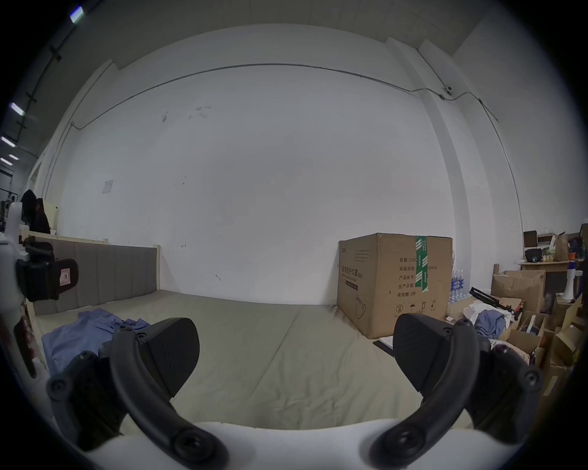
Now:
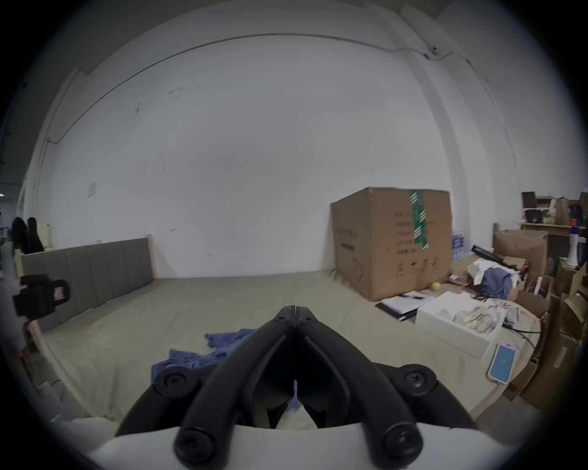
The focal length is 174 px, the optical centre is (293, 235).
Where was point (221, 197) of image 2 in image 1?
[234, 222]
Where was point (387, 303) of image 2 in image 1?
[384, 341]
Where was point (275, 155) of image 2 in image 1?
[290, 189]
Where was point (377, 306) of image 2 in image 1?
[374, 343]
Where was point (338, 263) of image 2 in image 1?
[340, 300]
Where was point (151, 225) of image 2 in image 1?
[160, 235]
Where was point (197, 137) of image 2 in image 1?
[218, 160]
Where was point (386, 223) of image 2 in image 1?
[390, 268]
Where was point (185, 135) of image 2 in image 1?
[206, 155]
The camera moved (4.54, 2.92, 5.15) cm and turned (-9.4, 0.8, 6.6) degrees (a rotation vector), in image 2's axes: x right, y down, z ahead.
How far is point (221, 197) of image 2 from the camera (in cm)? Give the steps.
Match in image 1: (234, 222)
Lens distortion: small
Without the rotation = (234, 222) rotated by (9.4, -0.8, -6.6) degrees = (227, 200)
Disparity in x = 227 − 221 = 6 px, too small to triangulate
Depth ≈ 123.0 cm
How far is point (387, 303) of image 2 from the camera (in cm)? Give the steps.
Match in image 1: (384, 341)
Lens distortion: too large to triangulate
Depth ≈ 62.5 cm
